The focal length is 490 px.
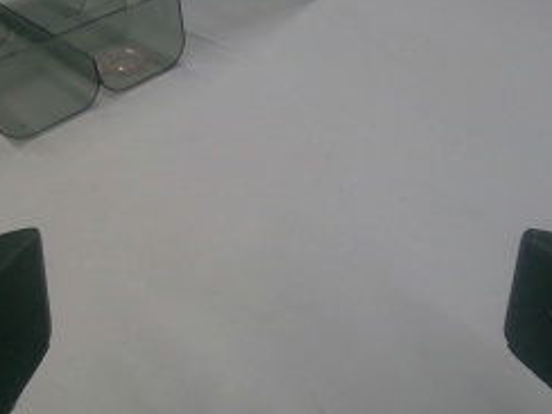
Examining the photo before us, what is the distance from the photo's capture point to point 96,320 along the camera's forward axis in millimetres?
168

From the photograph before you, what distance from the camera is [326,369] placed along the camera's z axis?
156 millimetres

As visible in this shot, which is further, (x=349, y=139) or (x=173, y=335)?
(x=349, y=139)

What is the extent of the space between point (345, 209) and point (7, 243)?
0.151m

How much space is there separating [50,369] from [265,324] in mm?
73

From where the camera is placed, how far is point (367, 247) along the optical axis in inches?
7.58

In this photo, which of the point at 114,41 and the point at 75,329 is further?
the point at 114,41

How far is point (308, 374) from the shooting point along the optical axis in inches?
6.08

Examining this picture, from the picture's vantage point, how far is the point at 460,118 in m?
0.253

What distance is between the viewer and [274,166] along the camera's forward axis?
0.751ft

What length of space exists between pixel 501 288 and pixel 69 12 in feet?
1.093

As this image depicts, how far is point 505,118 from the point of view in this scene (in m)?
0.253

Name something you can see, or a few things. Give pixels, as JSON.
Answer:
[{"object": "ring", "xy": [123, 57]}, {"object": "box", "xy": [30, 39]}]

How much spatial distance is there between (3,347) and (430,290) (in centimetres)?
14.5

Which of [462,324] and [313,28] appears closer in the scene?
[462,324]

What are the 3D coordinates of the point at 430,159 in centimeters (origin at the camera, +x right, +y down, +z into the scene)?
(6.9, -2.1, 23.1)

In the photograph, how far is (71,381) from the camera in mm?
151

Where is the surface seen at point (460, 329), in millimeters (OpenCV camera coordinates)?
(60, 40, 167)
